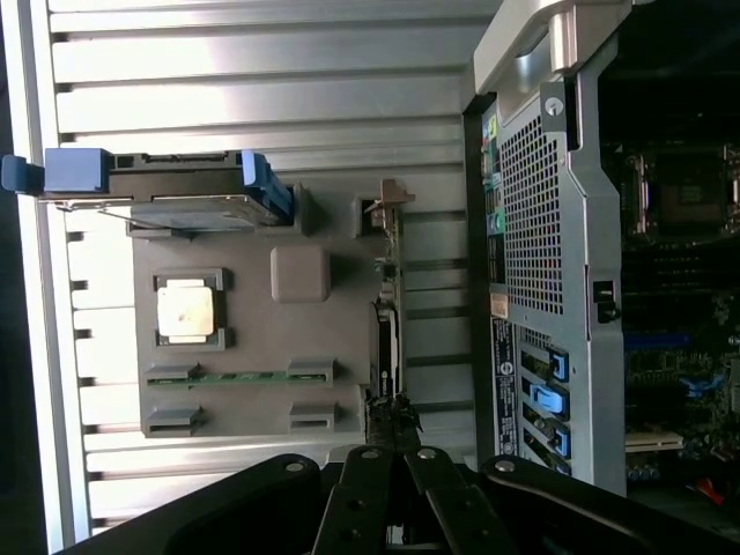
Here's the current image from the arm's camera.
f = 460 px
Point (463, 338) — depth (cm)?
Maybe 37.9 centimetres.
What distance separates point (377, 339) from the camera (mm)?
Its depth is about 297 millimetres.
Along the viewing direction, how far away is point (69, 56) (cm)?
Close to 36.5 centimetres.
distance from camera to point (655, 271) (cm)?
Point (655, 271) sits about 36.0 centimetres away.
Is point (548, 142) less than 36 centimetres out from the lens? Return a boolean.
True
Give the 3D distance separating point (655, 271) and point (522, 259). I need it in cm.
The distance is about 14.9 centimetres.
